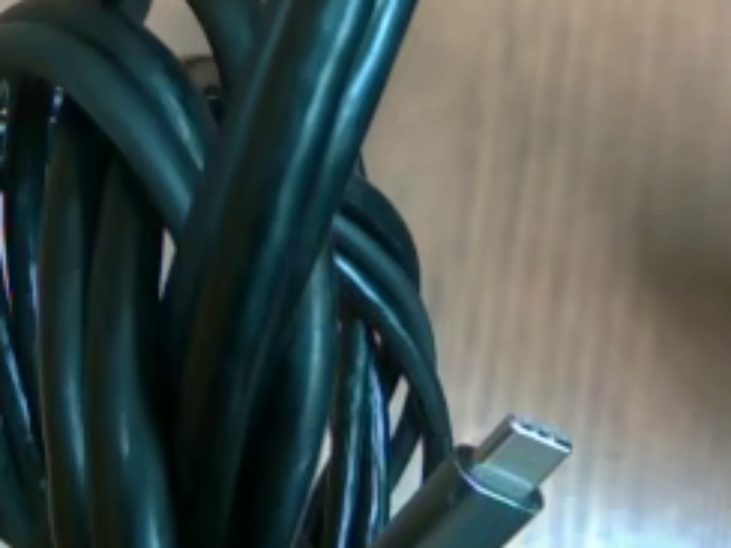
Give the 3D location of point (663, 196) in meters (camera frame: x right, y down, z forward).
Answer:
(0.110, -0.030, 0.390)

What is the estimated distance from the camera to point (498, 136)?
0.38 m

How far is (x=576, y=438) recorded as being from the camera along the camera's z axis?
0.36 meters

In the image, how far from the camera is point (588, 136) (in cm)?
38.7

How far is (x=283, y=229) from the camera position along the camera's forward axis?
0.06 m

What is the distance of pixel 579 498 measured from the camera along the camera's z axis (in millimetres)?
354

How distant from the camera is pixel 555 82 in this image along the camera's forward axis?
0.39 metres

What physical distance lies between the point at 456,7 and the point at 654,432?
0.563ft

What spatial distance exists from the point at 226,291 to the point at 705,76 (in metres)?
0.38

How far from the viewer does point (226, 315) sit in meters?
0.06

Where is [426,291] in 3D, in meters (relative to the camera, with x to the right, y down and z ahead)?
(0.020, 0.006, 0.355)

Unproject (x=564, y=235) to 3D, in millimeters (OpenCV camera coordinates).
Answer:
(71, -15, 375)

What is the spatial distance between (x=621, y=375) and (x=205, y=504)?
319 millimetres

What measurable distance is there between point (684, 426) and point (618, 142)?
10.6 cm

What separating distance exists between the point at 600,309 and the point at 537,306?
0.078 feet

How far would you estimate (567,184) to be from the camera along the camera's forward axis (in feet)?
1.25

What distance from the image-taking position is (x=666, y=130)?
1.305 feet
